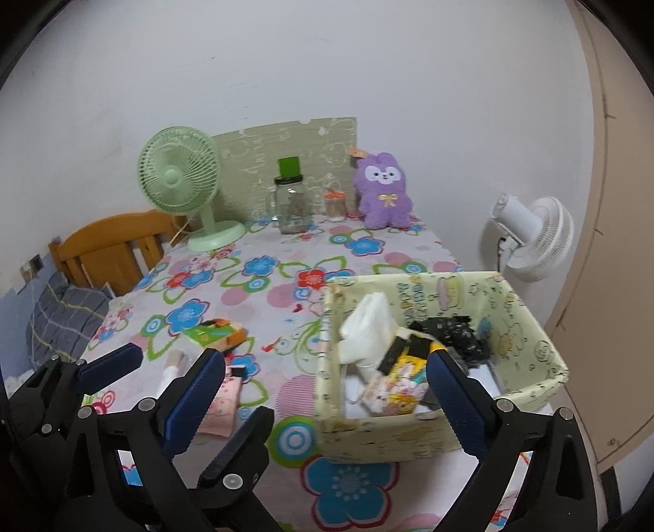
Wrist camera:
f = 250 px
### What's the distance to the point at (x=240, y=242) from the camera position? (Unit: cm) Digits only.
60.5

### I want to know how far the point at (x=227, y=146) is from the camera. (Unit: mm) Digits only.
610

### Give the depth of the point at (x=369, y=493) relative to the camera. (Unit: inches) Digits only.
5.9

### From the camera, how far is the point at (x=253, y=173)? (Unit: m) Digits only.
0.659

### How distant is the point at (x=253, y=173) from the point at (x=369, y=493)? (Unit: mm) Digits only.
742

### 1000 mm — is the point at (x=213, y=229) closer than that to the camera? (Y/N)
Y

